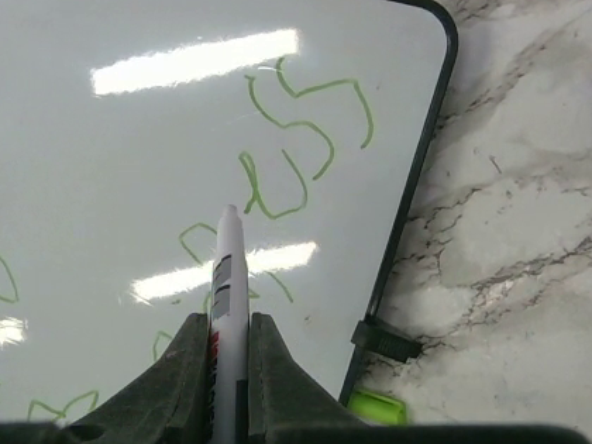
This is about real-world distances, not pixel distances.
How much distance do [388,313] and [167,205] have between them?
148 millimetres

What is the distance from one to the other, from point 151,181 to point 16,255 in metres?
0.106

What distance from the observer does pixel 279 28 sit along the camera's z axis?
31.6cm

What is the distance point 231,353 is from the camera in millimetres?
121

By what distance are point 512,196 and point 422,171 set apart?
0.055 meters

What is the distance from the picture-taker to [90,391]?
34.6 centimetres

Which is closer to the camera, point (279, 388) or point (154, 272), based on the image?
point (279, 388)

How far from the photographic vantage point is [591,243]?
0.853 feet

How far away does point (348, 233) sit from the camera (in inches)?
12.16

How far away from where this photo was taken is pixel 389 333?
29.3 centimetres

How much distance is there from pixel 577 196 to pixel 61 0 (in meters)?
0.314

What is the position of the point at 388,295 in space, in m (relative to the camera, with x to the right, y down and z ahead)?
(0.054, 0.043, 0.329)

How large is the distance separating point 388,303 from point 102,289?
0.585ft

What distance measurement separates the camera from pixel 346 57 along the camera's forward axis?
0.307m

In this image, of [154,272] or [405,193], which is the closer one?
[405,193]

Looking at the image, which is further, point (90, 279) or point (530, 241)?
point (90, 279)

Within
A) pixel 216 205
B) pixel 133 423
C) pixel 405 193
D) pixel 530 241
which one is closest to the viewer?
pixel 133 423

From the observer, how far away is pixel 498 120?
29.8cm

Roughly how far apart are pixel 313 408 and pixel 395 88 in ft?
0.795

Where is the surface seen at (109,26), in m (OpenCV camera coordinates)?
(-0.115, -0.121, 0.339)

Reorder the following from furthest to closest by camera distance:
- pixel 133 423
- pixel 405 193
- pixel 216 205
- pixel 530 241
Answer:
1. pixel 216 205
2. pixel 405 193
3. pixel 530 241
4. pixel 133 423

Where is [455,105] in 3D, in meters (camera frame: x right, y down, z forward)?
(0.088, -0.064, 0.316)

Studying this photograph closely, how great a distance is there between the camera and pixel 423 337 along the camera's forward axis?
0.309m
